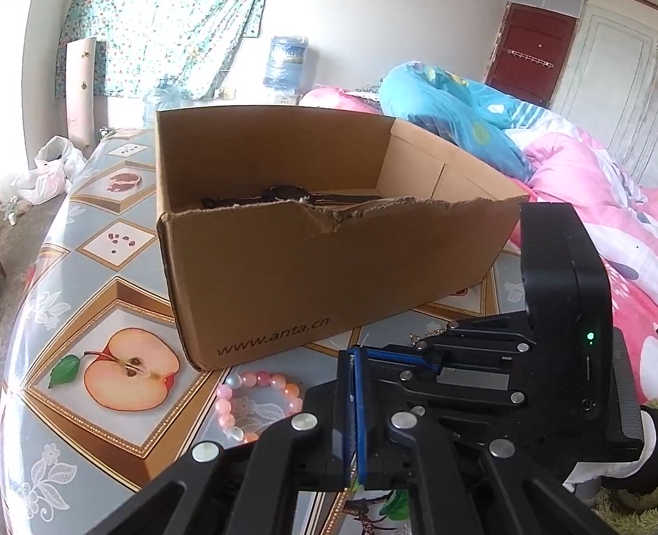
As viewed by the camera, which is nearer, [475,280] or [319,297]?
[319,297]

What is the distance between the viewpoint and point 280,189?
0.335 metres

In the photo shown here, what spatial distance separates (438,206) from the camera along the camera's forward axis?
0.173 m

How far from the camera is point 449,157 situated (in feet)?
1.015

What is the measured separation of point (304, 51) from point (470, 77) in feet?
5.512

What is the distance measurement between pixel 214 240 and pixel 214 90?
6.753 ft

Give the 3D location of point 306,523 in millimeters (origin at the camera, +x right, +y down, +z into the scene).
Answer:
(-13, 125, 116)

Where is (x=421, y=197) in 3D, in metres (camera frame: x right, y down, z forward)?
(0.108, -0.084, 0.352)

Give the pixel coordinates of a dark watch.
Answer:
(286, 193)

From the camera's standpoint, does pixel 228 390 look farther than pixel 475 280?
No

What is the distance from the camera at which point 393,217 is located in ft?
0.525

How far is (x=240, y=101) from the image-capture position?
1.819 meters

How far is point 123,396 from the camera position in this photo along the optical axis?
0.144m

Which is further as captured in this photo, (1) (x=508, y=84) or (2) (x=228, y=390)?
(1) (x=508, y=84)

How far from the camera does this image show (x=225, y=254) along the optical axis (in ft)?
0.406

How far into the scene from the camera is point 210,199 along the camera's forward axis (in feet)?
1.011

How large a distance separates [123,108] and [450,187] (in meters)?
2.046

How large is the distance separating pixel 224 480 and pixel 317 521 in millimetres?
96
